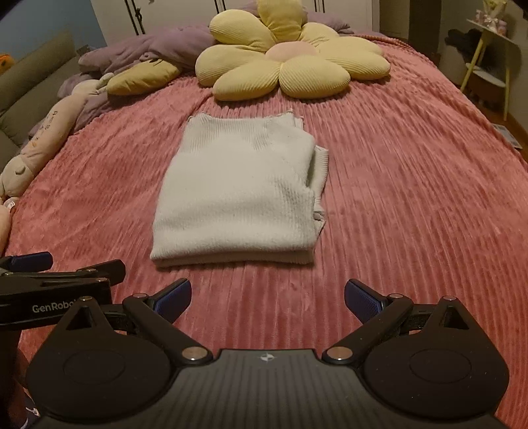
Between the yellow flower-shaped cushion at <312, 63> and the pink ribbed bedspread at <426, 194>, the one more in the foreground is the pink ribbed bedspread.
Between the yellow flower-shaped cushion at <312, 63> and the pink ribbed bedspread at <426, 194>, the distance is 37.3cm.
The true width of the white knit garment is 22.0cm.
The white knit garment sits 28.2cm from the camera.
